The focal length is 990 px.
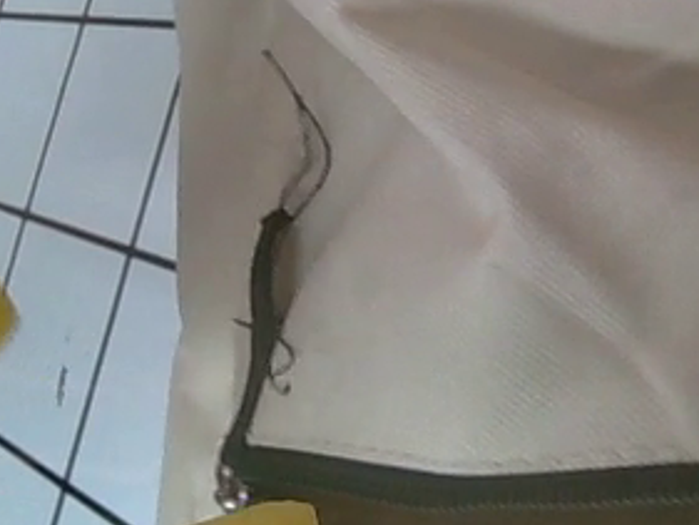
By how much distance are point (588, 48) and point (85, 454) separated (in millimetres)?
322

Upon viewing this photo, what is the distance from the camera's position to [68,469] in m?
0.441

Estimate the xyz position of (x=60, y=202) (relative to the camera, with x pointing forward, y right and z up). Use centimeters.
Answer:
(48.7, -13.3, 2.9)

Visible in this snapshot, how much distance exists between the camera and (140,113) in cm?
45.2

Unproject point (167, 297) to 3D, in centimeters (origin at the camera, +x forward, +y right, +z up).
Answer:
(41.0, -7.1, -1.3)

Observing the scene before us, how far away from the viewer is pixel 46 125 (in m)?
0.512

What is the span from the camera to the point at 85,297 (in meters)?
0.455

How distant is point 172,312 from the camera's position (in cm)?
40.7

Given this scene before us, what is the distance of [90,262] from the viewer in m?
0.459

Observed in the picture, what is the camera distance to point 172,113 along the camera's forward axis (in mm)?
434

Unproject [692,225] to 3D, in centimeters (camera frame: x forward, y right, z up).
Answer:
(14.9, 5.4, 0.6)

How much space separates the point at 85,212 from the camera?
1.539 ft

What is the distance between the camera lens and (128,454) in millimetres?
411
